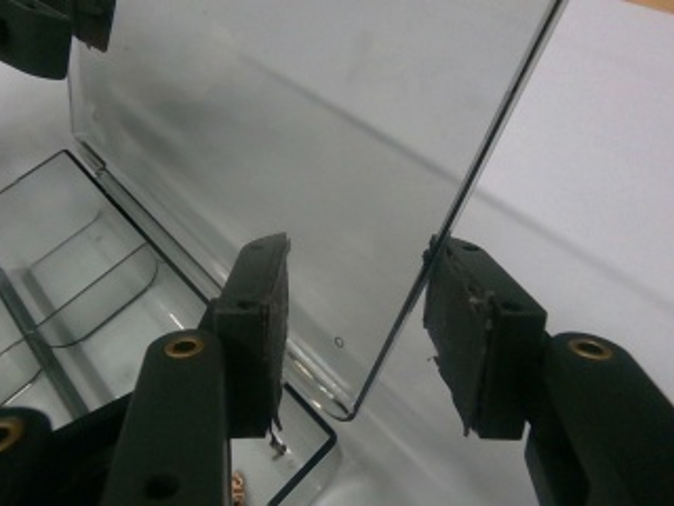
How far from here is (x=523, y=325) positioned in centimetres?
7.6

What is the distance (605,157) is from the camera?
0.23 m

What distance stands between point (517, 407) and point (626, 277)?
0.481 ft

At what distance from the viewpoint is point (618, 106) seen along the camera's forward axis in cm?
24.9

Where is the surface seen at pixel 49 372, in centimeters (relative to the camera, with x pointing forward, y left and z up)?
(18.1, 11.8, -4.9)

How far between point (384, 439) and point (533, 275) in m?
0.09

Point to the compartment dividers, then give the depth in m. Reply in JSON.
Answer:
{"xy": [26, 325], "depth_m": 0.184}

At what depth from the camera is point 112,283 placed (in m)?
0.21

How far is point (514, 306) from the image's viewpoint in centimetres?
7.8

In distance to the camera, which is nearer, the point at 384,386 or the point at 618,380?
the point at 618,380

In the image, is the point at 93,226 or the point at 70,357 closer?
the point at 70,357

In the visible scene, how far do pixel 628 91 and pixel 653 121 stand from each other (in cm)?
2.5

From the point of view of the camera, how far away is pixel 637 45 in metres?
0.28

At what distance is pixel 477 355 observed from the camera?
8.1 cm

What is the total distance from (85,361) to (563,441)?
0.629ft

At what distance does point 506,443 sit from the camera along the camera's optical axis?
0.16 metres

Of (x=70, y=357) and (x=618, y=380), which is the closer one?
(x=618, y=380)

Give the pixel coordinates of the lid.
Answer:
(310, 138)

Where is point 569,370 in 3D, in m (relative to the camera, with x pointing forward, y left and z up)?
(0.069, -0.034, -0.017)
